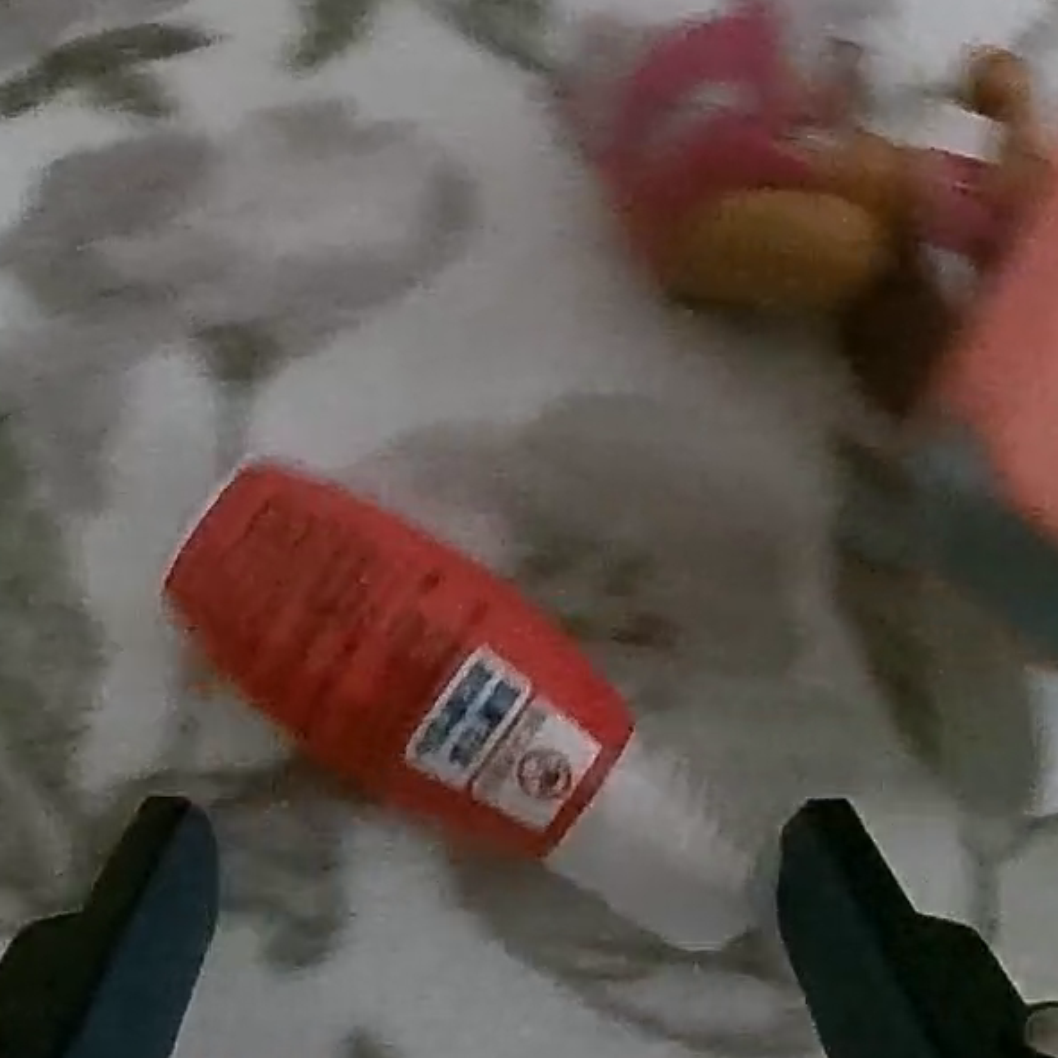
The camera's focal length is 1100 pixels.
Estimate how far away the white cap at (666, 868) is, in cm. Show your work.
Actual size ≈ 1.6 cm
Endpoints: (630, 921), (711, 807)
Size in pixels = sqrt((711 - 630)^2 + (921 - 807)^2) = 140 px
Distance = focal length * actual size / size in pixels = 1100 * 1.6 / 140 = 12.6 cm
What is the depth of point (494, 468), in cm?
14.1
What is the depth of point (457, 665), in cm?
11.2
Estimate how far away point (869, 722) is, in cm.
13.5
